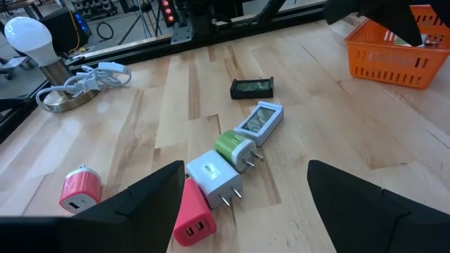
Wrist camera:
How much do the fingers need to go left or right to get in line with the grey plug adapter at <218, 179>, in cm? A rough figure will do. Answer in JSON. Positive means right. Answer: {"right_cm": -2}
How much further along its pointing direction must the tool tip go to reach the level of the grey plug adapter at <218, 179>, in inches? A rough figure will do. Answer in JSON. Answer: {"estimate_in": 3}
